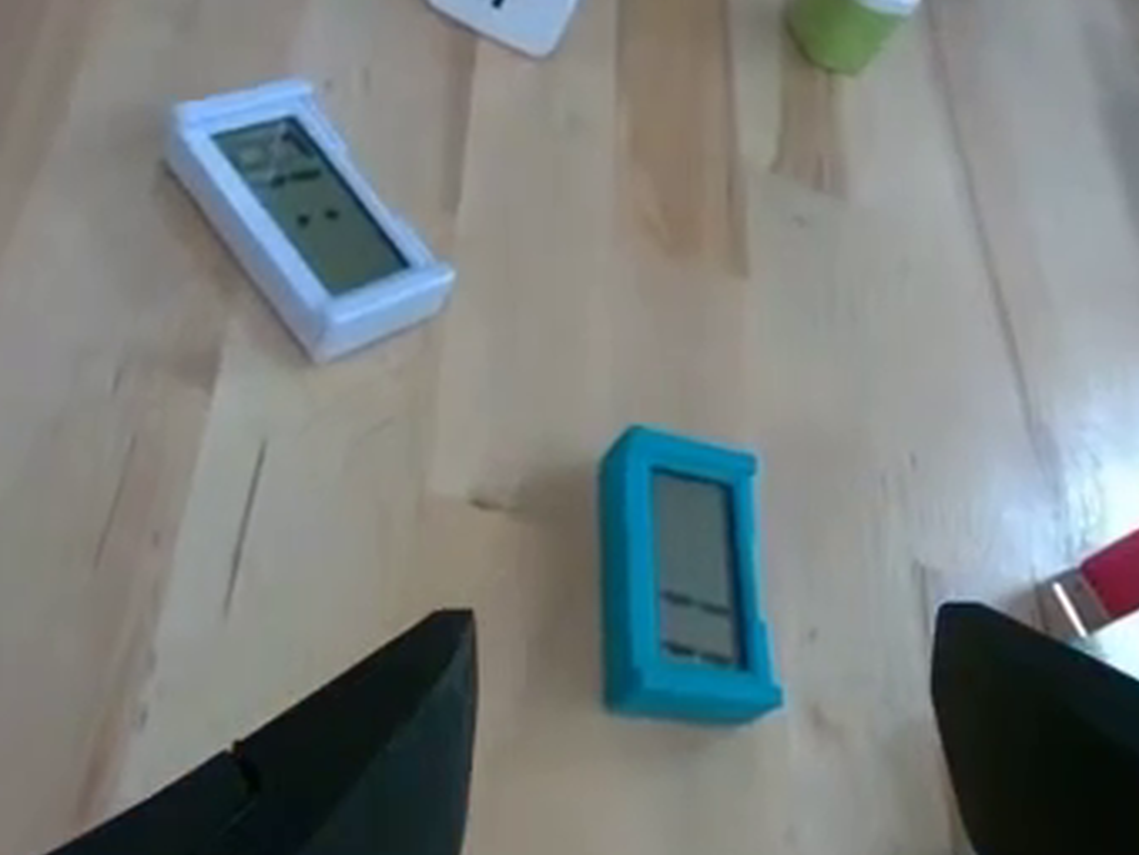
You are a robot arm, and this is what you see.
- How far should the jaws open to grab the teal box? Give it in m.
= 0.036
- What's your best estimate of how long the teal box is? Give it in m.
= 0.066
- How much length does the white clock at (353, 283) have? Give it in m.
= 0.065
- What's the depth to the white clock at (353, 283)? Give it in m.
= 0.235
